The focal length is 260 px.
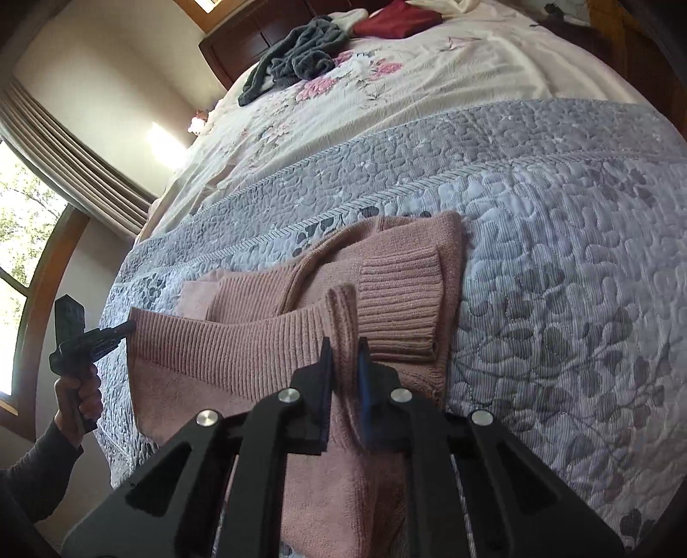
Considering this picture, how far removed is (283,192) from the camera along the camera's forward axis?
467 millimetres

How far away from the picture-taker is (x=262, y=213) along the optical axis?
18.92 inches

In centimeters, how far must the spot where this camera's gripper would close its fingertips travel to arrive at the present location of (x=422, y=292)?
9.3

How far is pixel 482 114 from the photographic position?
10.89 inches

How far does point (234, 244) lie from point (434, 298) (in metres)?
0.406

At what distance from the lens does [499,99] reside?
10.91 inches

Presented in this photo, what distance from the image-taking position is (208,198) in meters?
0.614

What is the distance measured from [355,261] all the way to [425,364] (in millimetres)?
119

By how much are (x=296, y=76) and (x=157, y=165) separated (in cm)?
131.3

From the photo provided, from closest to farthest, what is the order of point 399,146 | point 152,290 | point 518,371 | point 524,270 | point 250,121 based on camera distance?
point 518,371 → point 524,270 → point 399,146 → point 152,290 → point 250,121

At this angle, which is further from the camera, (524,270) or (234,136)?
(234,136)

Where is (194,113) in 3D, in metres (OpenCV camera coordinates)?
(-1.264, -1.430, 1.628)

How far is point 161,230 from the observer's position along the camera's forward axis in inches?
28.20

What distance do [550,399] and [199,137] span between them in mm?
1603

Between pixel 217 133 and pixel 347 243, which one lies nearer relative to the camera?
pixel 347 243

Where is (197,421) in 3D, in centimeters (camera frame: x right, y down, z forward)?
(-4.6, 4.4, 6.5)

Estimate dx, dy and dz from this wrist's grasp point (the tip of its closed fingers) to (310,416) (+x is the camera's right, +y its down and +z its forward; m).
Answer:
(-0.012, 0.006, -0.054)

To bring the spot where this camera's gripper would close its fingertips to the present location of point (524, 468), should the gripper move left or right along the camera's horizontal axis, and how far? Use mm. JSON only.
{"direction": "right", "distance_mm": 47}

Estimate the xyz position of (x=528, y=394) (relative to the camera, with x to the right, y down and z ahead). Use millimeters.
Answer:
(122, 74, 132)

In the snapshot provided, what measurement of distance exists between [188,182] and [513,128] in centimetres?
97.6

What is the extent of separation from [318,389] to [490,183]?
238 millimetres

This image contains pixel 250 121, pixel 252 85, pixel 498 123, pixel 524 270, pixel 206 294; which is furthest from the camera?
pixel 252 85

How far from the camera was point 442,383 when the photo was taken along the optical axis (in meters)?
0.161

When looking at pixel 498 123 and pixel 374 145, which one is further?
pixel 374 145

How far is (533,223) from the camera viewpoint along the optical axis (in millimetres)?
175

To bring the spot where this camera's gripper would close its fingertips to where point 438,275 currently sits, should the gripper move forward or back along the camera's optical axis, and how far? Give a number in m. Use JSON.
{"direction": "forward", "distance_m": 0.070}

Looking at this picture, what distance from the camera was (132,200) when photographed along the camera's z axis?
116.4 centimetres
